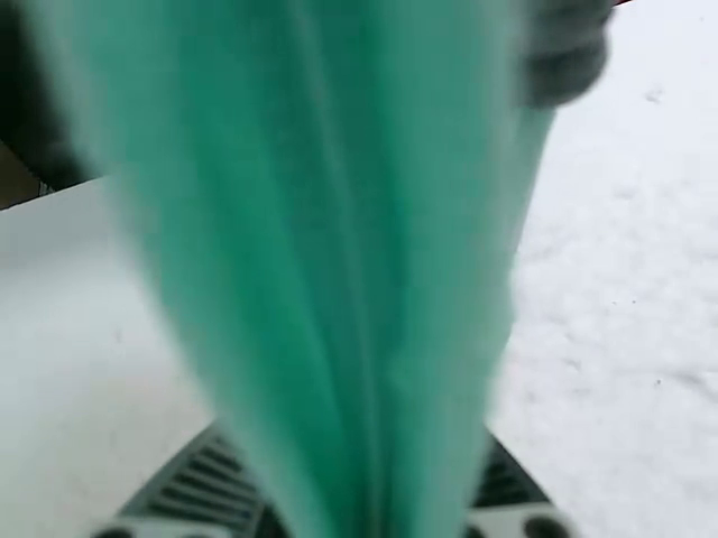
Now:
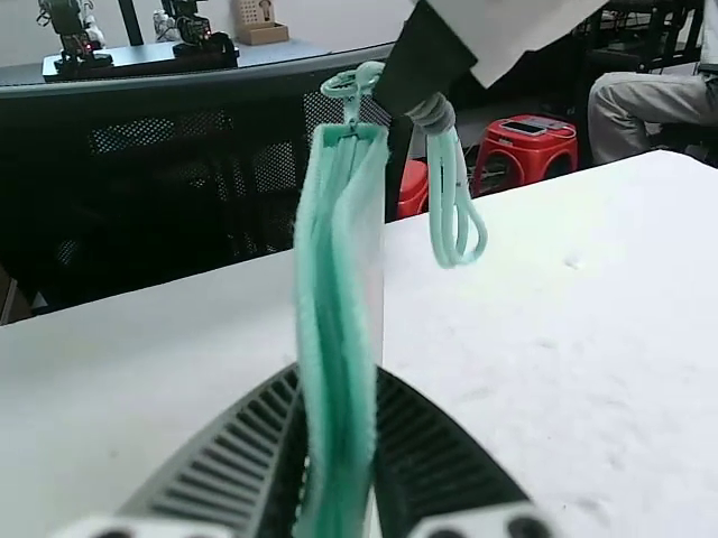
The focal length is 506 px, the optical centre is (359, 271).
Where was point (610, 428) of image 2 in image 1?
[697, 284]
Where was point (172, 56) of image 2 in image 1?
out of view
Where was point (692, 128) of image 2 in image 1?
out of view
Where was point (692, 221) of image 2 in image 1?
out of view
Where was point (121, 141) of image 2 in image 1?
out of view
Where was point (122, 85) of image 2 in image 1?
out of view
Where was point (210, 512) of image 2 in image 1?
on the gripper
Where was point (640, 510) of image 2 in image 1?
out of view
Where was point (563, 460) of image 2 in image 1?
[637, 324]
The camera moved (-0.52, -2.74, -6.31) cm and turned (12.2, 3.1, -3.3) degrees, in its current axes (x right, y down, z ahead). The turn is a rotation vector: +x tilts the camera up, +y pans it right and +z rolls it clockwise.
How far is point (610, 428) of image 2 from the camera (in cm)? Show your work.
Match in image 1: (697, 284)
Lens distortion: small
Corrected for the turn = (697, 284) rotated by (-12.2, -3.1, 3.3) degrees = (664, 411)
Shift in x = 664 - 610 = 54 px
Pixels from centre = 664 - 359 = 305 px
Depth = (focal length * move right - pixels from centre * move ahead) / shift = (506 * (-0.52) - 305 * (-6.31)) / 54 = (-263.12 - (-1924.55)) / 54 = 1661.43 / 54 = 30.8 cm
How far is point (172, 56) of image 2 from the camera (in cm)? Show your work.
Match in image 1: out of view, so can't triangulate
Depth by eye: about 127.2 cm
